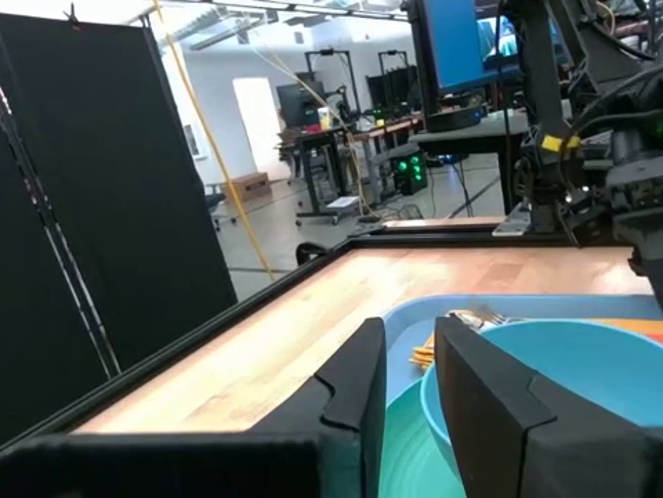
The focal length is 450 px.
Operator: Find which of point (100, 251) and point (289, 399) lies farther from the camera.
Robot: point (100, 251)
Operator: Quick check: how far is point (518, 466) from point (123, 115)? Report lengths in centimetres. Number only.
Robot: 265
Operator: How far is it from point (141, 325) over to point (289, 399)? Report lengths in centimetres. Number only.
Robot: 254
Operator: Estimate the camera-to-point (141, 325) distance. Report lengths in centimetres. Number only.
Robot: 238
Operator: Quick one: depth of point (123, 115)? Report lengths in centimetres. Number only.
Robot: 237
